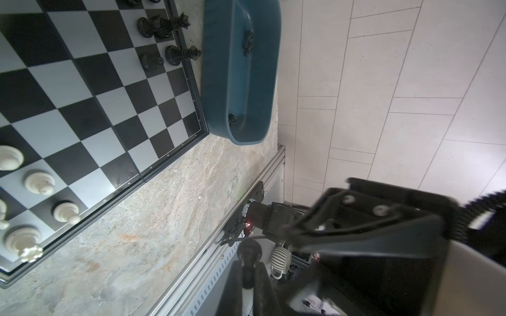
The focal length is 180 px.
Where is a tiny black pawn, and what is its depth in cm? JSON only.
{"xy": [150, 60], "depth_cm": 19.1}
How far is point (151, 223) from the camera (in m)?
0.262
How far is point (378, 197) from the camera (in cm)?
13.2
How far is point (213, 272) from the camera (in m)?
0.421
